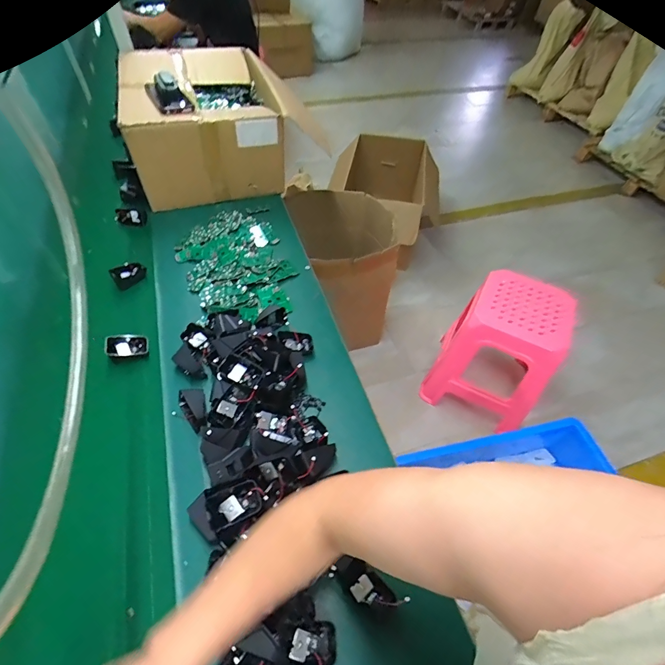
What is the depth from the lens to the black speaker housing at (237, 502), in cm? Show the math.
Edges: (208, 519), (264, 493)
Physical span across the view ≈ 8.1 cm
Apparent span = sqrt((264 - 208)^2 + (519 - 493)^2) = 62 px
Focal length ≈ 370 px
Distance = focal length * physical span / apparent span = 370 * 8.1 / 62 = 48.3 cm
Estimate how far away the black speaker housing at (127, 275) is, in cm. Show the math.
Edges: (114, 283), (145, 266)
Physical span across the view ≈ 7.7 cm
Apparent span = sqrt((145 - 114)^2 + (283 - 266)^2) = 35 px
Distance = focal length * physical span / apparent span = 370 * 7.7 / 35 = 81.4 cm
